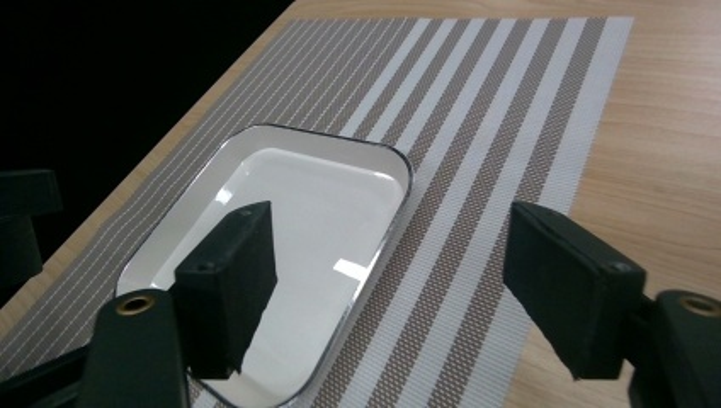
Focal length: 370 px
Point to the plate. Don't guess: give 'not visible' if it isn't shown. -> 291,230
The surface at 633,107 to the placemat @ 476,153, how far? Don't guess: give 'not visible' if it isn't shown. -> ~3.3 inches
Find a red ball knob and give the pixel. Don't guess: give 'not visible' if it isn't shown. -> not visible
